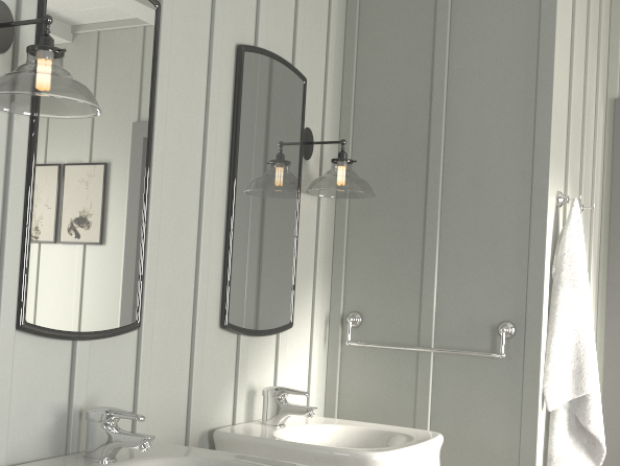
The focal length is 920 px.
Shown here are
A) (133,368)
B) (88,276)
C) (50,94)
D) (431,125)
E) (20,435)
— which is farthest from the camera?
(431,125)

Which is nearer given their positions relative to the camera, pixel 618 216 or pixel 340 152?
pixel 340 152

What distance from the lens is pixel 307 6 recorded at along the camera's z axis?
3.12 metres

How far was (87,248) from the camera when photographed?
6.97 feet

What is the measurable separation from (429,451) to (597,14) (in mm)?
2024

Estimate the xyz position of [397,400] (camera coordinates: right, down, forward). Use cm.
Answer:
(30, 58, 318)

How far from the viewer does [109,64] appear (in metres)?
2.18

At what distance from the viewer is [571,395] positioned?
3025 mm

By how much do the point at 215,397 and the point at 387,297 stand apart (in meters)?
0.84

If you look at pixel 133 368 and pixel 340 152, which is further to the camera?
pixel 340 152

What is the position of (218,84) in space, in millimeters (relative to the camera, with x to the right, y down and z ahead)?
(-258, -421, 2620)

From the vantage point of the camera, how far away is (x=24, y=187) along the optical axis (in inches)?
76.9

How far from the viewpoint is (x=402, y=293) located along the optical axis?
3.21 meters

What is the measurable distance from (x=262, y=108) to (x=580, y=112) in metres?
1.33

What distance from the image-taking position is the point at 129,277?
227cm

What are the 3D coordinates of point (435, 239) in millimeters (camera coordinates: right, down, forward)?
(429, 24, 3159)

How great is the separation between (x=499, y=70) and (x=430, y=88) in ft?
0.80

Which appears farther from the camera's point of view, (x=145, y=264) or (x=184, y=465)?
(x=145, y=264)

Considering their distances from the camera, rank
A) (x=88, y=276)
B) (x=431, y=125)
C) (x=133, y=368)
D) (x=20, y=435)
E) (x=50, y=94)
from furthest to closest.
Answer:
(x=431, y=125), (x=133, y=368), (x=88, y=276), (x=20, y=435), (x=50, y=94)

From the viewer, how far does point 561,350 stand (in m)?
3.01

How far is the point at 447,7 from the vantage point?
3216mm

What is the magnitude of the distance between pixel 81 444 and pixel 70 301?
340 millimetres

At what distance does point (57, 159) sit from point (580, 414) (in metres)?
1.94
